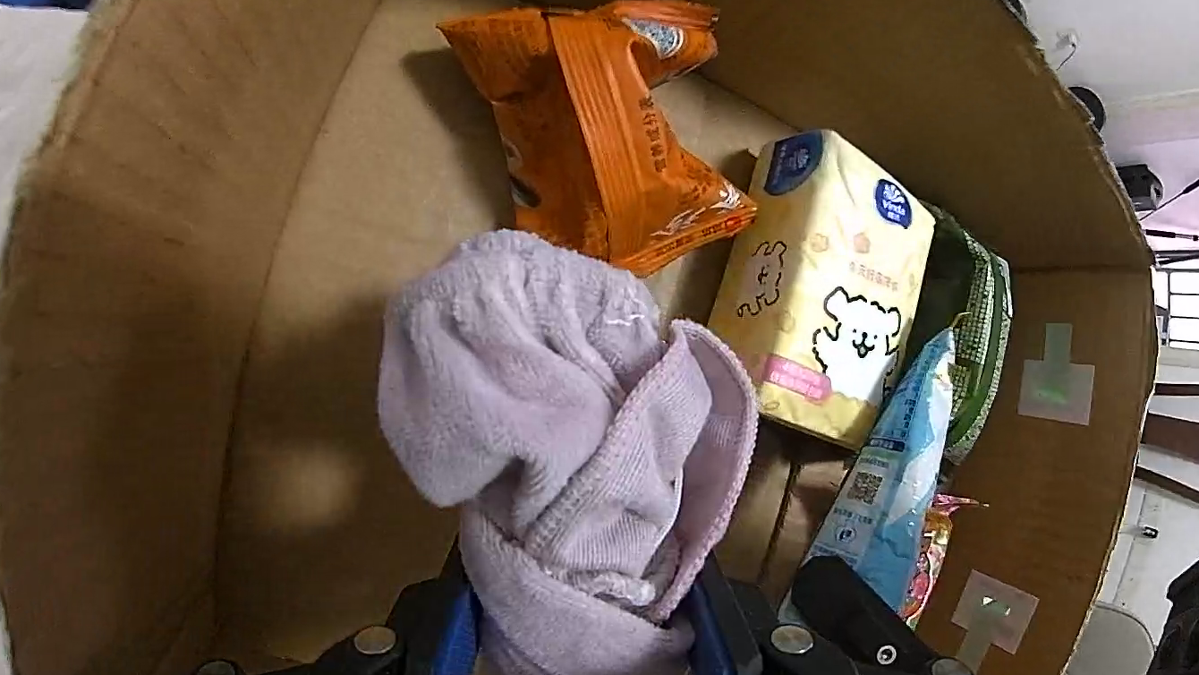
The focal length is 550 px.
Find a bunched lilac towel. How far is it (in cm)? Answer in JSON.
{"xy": [556, 410], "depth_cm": 8.5}
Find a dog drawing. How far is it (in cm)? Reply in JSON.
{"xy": [863, 337], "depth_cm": 15.1}
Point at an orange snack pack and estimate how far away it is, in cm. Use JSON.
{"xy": [601, 141], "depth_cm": 12.0}
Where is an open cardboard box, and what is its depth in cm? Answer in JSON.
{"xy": [154, 285], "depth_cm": 7.3}
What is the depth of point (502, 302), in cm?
8.3
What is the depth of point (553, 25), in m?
0.11
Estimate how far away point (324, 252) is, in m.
0.14
